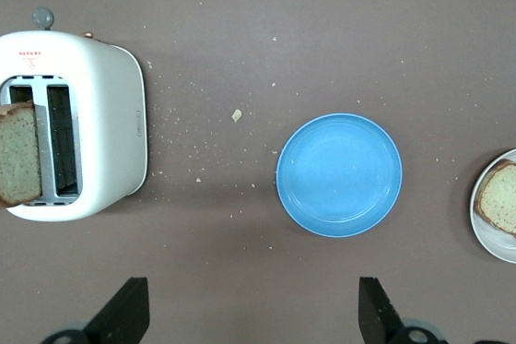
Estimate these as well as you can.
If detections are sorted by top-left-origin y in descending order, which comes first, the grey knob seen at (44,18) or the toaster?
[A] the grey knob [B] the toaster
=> B
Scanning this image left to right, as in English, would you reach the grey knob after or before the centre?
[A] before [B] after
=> A
